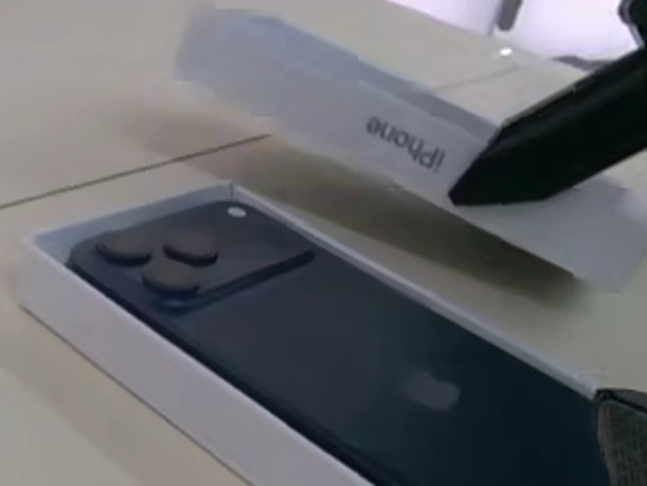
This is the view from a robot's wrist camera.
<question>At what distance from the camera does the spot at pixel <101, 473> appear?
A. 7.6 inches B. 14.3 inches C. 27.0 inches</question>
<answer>A</answer>
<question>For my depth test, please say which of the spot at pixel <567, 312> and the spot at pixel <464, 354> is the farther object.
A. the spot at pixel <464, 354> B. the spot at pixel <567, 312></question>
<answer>B</answer>
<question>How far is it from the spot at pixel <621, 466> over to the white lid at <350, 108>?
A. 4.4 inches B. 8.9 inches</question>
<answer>B</answer>
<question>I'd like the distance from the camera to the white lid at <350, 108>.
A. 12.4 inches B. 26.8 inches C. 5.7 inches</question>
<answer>A</answer>
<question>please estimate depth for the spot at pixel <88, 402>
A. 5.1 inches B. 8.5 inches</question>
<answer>B</answer>
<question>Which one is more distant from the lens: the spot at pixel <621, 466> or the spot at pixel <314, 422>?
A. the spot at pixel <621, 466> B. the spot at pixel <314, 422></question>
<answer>B</answer>
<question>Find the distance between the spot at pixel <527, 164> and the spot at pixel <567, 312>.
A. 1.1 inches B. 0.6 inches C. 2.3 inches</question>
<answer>C</answer>
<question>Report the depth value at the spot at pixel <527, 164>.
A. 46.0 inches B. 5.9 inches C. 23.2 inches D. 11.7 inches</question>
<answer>D</answer>
